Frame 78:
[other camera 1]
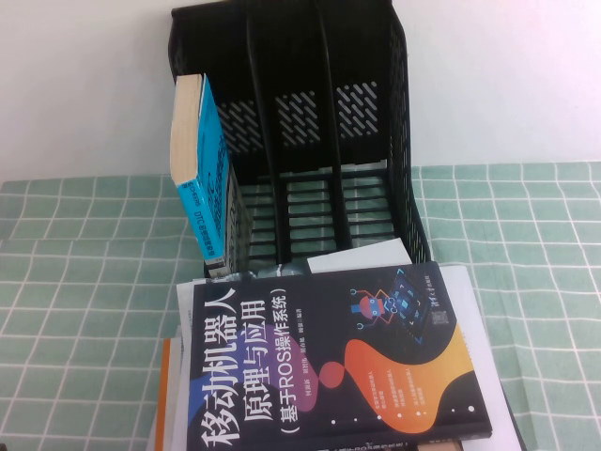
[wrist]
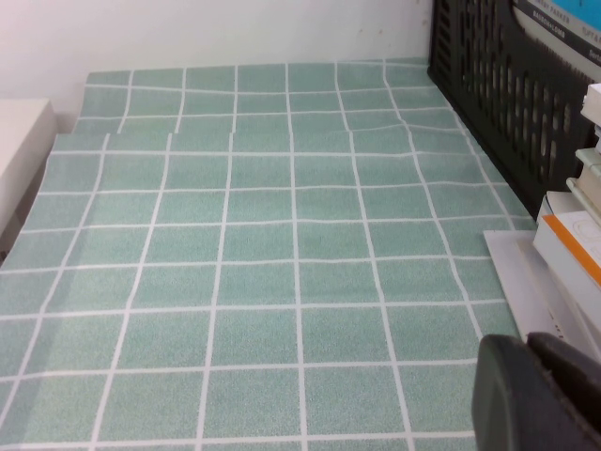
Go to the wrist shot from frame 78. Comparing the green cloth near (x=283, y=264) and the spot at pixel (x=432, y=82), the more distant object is the spot at pixel (x=432, y=82).
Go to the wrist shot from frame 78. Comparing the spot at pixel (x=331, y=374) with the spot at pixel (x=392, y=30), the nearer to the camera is the spot at pixel (x=331, y=374).
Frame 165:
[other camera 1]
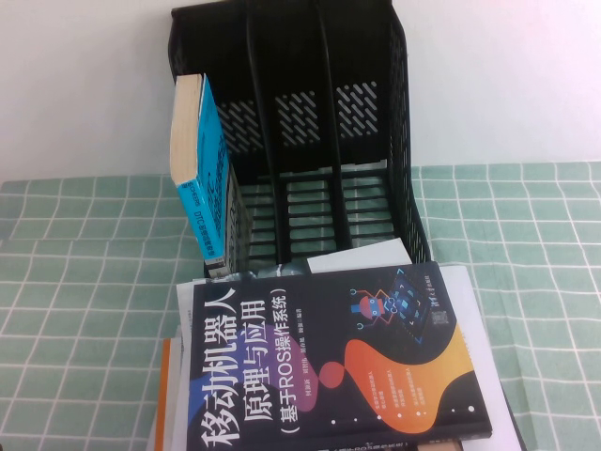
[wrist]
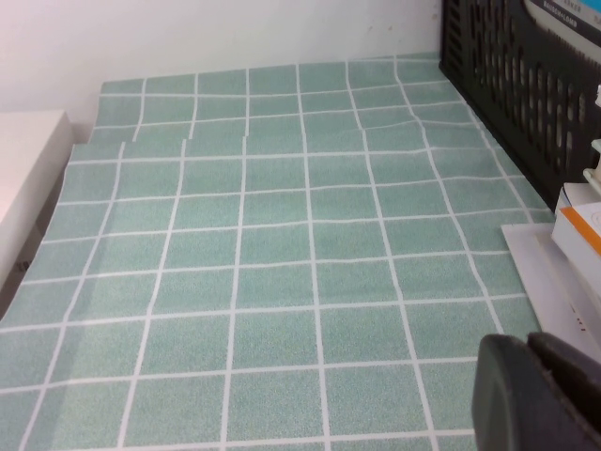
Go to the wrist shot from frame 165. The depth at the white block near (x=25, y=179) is 45.2 centimetres.
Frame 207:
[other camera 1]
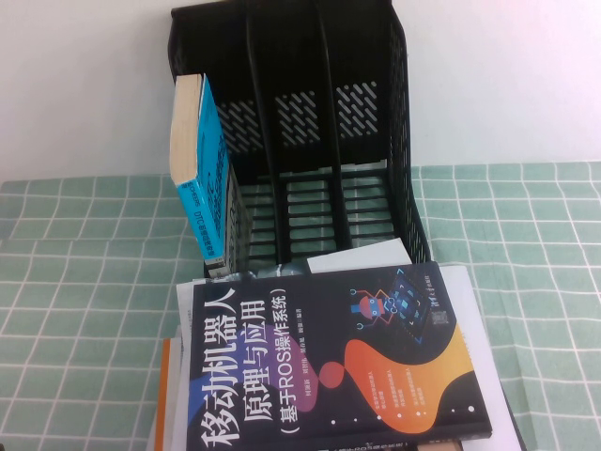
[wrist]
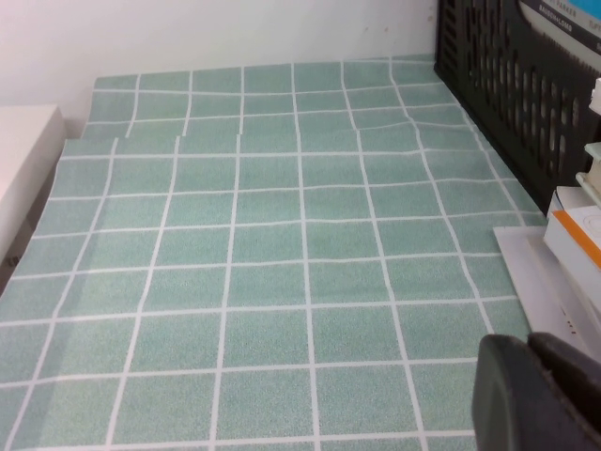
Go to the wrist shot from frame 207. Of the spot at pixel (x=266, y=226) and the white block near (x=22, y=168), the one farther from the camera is the white block near (x=22, y=168).
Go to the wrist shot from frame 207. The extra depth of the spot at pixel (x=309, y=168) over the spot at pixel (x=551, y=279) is 10.1 centimetres.
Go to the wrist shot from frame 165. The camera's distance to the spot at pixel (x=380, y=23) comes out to 55.7 centimetres.
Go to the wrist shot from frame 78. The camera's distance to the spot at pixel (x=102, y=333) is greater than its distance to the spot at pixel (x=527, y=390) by 22.8 centimetres.
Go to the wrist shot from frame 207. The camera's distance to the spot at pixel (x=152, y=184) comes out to 42.7 centimetres.
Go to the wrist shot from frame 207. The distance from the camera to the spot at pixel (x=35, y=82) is 55.7 centimetres.
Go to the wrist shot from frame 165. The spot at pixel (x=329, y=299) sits 33.6 centimetres from the camera.
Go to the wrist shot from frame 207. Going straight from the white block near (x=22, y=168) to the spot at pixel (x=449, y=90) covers 37.5 centimetres.
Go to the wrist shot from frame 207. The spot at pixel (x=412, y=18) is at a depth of 55.6 centimetres.
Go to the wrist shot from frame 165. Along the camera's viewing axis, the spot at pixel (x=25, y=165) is 46.8 centimetres out.
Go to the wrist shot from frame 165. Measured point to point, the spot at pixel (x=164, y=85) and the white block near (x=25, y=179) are 16.4 centimetres apart.
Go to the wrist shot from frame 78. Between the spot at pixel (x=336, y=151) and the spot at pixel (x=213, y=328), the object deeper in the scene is the spot at pixel (x=336, y=151).
